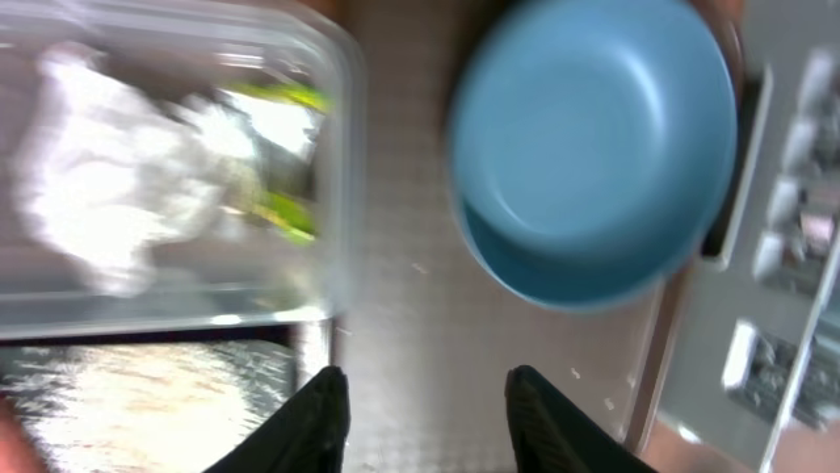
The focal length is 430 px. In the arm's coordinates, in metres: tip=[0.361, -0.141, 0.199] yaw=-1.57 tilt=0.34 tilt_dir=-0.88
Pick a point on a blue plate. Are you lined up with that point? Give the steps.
Blue plate: pixel (593, 125)
Where the gripper would land: (342, 217)
Error right in the picture ≈ 0.182 m
Error up in the picture ≈ 0.063 m
Picture right, in the arm's axes = (cos(yaw), sin(yaw)) = (cos(-1.57), sin(-1.57)) = (0.001, -1.000)
Picture up, in the arm's axes = (-sin(yaw), cos(yaw)) = (1.000, 0.001)
Move = error right · picture right + error up · picture up = 0.182 · (0.001, -1.000) + 0.063 · (1.000, 0.001) = (0.063, -0.182) m
Goal = tip + move = (0.361, -0.141) + (0.063, -0.182) = (0.424, -0.323) m
Distance to move = √(0.063² + (-0.182)²) = 0.193 m
Lined up (within 0.02 m)? 0.193 ≥ 0.02, so no
